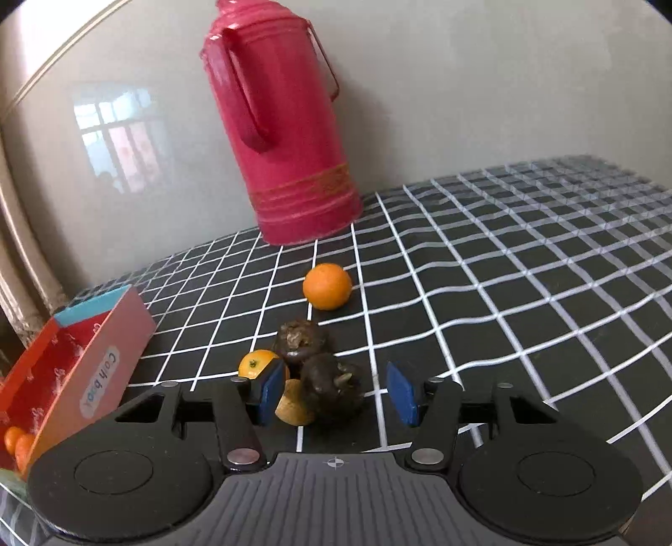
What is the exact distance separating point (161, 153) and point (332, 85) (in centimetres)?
30.2

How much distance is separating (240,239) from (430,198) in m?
0.279

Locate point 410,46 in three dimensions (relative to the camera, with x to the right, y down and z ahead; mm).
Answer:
(114, -372, 361)

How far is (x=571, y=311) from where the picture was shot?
0.550 feet

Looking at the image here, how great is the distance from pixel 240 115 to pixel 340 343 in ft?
0.789

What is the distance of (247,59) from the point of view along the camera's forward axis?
25.5 cm

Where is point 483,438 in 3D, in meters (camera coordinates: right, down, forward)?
(0.069, 0.069, 0.123)

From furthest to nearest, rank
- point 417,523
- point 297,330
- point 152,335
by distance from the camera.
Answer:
1. point 152,335
2. point 297,330
3. point 417,523

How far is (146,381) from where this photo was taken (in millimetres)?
229

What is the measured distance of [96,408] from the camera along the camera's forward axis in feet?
0.589

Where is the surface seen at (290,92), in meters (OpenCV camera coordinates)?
(-0.049, -0.214, 0.289)

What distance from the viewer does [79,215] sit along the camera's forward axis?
18.80 inches

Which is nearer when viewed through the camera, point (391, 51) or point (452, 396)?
point (452, 396)

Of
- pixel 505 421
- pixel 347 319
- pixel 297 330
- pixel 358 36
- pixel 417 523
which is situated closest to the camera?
pixel 417 523

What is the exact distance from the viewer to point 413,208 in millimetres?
374

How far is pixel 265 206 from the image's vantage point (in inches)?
14.51

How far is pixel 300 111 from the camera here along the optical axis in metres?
0.304

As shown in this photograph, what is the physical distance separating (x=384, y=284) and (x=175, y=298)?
0.254 m

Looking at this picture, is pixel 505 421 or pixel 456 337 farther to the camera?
pixel 456 337

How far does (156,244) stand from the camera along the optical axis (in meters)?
0.521

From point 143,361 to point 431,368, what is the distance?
0.255 m

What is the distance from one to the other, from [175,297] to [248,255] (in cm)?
10.8

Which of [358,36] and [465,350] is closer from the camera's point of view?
[465,350]
